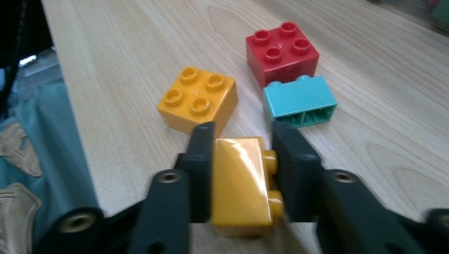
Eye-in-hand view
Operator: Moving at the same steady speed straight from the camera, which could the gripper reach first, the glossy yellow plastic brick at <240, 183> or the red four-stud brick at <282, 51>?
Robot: the glossy yellow plastic brick
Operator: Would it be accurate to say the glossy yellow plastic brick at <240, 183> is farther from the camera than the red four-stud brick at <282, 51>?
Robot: no
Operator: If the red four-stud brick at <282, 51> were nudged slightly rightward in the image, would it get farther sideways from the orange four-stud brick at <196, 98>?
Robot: yes
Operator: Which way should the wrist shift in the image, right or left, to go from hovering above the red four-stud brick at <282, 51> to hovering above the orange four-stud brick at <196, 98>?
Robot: left
